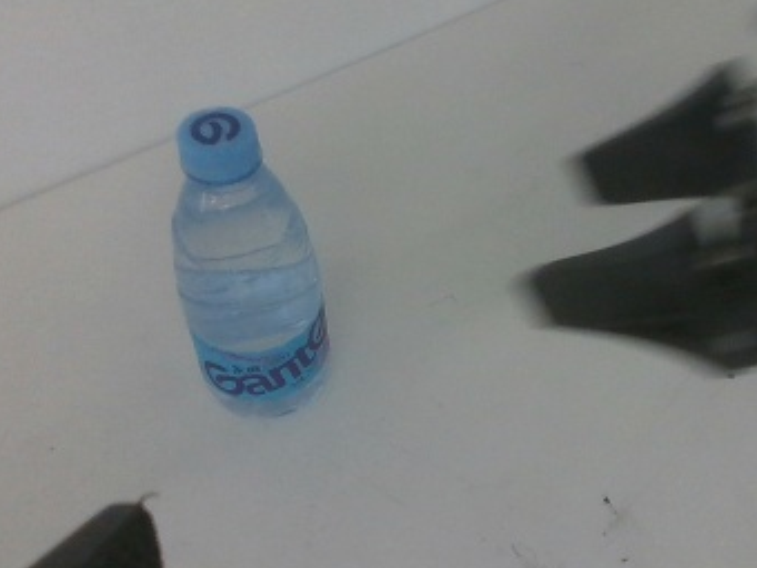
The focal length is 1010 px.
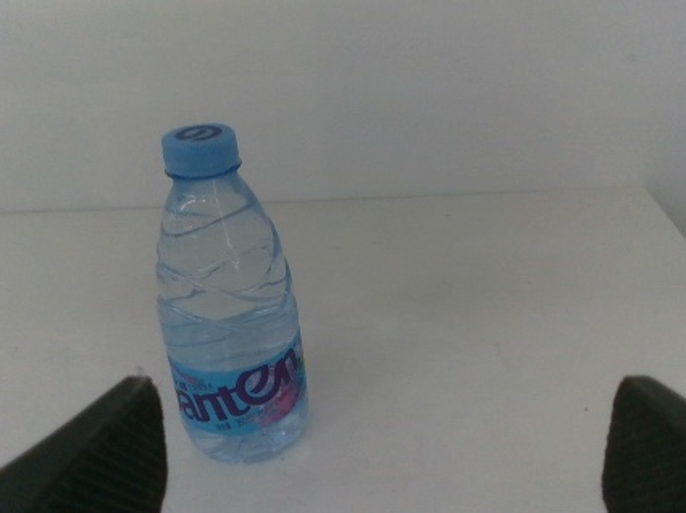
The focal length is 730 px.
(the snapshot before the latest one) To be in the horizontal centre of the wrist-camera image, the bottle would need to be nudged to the right.
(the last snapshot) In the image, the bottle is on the left.
